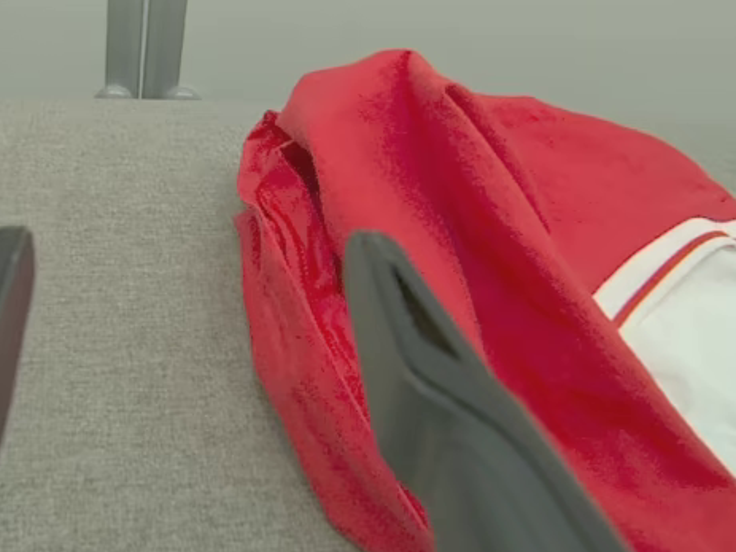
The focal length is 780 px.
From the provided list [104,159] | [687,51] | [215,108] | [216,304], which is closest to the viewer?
[216,304]

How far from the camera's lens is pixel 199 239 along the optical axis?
313 millimetres

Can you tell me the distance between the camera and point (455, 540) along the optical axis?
80 millimetres

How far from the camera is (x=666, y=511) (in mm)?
239

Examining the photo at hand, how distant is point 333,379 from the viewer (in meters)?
0.219

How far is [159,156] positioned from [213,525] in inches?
8.04

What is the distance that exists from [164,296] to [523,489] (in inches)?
8.72

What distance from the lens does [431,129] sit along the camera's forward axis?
0.883 ft

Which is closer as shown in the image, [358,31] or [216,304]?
[216,304]

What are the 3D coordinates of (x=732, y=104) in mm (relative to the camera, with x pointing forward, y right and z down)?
(978, 398, -196)

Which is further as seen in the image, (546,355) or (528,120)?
(528,120)

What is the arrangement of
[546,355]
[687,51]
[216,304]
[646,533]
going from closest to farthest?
[646,533]
[546,355]
[216,304]
[687,51]

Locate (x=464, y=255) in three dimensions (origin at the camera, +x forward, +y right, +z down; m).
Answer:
(0.266, 0.030, -0.007)

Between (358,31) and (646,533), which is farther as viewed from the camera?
(358,31)

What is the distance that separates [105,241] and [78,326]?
0.170 feet

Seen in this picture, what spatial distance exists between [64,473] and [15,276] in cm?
14.4

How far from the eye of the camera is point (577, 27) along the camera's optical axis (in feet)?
2.785

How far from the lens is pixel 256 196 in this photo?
278mm

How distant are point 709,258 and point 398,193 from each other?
0.139 meters

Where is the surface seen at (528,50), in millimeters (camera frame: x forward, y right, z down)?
(847, 160, -234)

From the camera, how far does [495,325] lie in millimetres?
262

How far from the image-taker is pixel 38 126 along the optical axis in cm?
37.4

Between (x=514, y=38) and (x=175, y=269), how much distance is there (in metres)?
0.631
